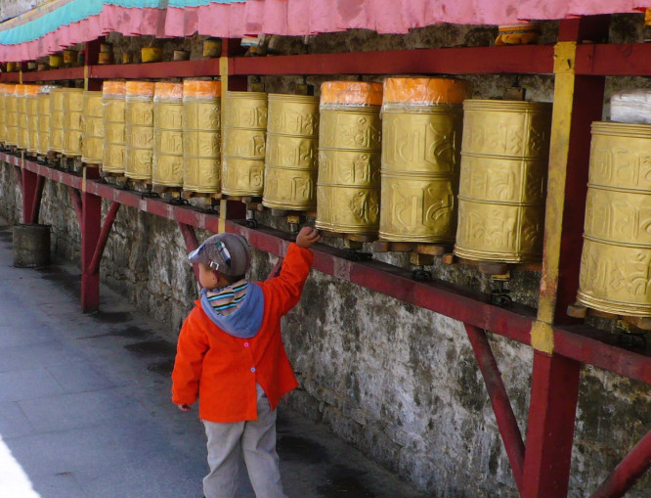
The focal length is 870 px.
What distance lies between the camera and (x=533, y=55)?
2802mm

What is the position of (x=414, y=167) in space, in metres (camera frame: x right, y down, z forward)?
(0.31, -0.28, 3.03)

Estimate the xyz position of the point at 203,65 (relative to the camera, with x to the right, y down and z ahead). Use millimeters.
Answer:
(-690, -1041, 4906)

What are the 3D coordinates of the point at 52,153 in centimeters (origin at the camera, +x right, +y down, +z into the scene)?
(-234, -82, 737)

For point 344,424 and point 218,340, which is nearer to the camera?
point 218,340

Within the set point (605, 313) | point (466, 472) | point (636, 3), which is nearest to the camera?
point (636, 3)

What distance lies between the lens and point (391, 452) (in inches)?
173

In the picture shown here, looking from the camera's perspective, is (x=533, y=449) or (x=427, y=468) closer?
(x=533, y=449)

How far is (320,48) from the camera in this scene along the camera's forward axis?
4.72m

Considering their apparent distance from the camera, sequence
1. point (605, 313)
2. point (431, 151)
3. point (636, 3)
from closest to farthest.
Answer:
point (636, 3) < point (605, 313) < point (431, 151)

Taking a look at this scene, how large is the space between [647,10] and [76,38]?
398cm

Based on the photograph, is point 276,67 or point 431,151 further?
point 276,67

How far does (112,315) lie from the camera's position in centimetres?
743

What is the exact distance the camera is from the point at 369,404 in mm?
4559

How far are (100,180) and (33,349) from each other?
1491 mm

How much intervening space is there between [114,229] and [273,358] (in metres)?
5.06

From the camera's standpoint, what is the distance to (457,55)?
310 cm

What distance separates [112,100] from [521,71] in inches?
133

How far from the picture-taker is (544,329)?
2732mm

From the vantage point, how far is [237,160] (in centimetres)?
420

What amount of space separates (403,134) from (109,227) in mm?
4373

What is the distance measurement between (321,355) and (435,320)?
112 centimetres

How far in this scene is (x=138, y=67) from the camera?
5.81 metres
